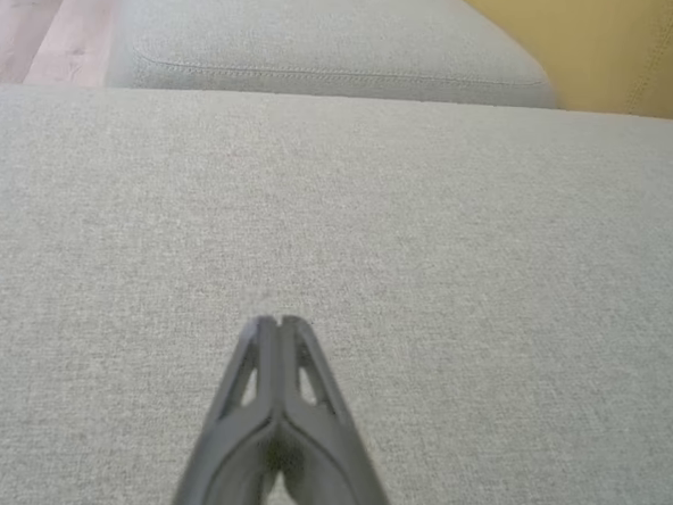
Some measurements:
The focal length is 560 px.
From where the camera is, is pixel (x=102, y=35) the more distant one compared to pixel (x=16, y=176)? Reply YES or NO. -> YES
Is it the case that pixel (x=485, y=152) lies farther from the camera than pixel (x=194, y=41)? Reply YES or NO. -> NO
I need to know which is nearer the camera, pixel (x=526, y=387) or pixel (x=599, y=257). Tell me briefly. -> Pretty sure it's pixel (x=526, y=387).
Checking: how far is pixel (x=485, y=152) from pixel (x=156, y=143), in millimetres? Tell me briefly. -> They're about 228 millimetres apart.
